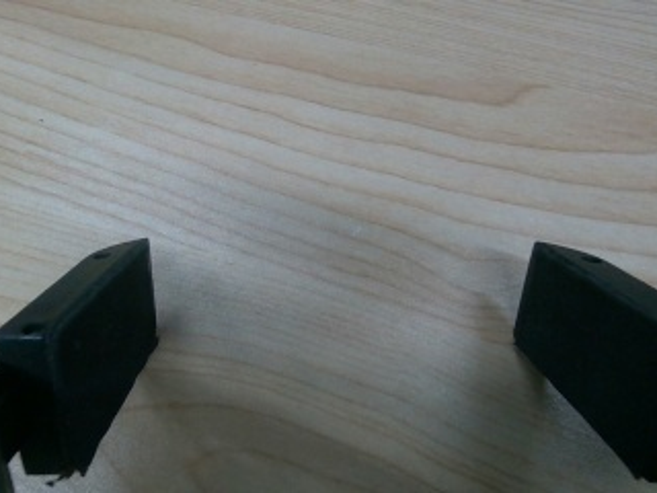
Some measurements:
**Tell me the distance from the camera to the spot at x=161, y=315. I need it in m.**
Maybe 0.101 meters.

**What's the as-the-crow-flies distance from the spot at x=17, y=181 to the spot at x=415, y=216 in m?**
~0.107 meters

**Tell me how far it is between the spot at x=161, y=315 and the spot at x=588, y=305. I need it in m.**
Just about 0.085 meters.

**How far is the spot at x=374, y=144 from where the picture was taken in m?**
Estimated at 0.127 meters.

